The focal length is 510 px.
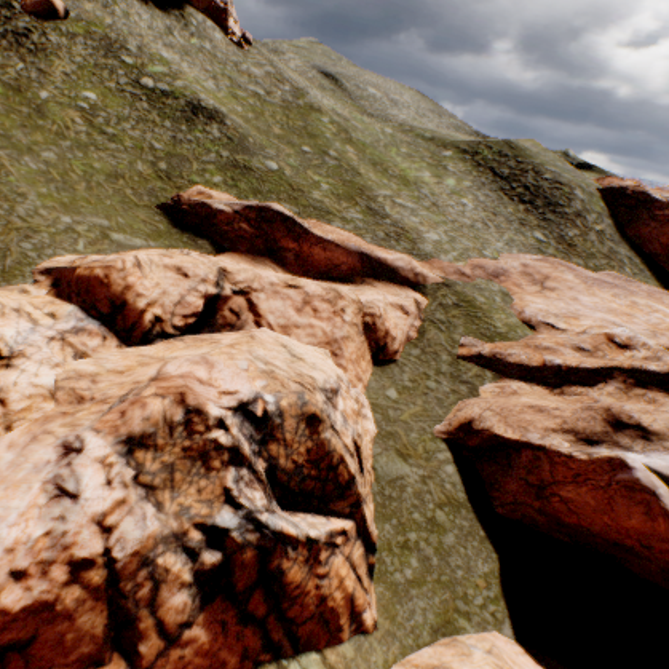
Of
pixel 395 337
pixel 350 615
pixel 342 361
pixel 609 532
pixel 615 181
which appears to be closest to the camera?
pixel 350 615

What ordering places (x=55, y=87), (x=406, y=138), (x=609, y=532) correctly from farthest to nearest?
(x=406, y=138) → (x=55, y=87) → (x=609, y=532)

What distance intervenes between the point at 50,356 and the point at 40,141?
20.1 metres

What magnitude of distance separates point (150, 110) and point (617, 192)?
5046 cm

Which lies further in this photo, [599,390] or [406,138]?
[406,138]

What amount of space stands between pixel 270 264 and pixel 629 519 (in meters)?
21.6

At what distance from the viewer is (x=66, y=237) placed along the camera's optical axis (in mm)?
25658

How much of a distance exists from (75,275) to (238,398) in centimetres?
1149

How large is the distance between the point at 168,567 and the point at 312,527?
5155 millimetres

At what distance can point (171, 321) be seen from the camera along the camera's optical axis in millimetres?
22432

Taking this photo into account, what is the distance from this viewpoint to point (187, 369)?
1671cm

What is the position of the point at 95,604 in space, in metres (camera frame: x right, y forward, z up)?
(-5.80, 11.47, -6.51)

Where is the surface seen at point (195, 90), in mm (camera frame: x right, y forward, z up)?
(-12096, 43529, 20904)

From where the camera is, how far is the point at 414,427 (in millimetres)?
26176

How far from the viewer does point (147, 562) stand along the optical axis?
1213cm

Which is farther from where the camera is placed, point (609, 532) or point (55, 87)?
point (55, 87)

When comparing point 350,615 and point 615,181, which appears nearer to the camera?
point 350,615

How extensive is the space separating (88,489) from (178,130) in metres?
33.9

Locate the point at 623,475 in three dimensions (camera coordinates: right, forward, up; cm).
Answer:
(1067, 2041, -531)

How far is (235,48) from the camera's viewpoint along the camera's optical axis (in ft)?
185

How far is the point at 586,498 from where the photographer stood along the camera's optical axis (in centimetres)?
2136

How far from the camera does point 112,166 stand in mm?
33091

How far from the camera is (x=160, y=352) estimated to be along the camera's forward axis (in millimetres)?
20427
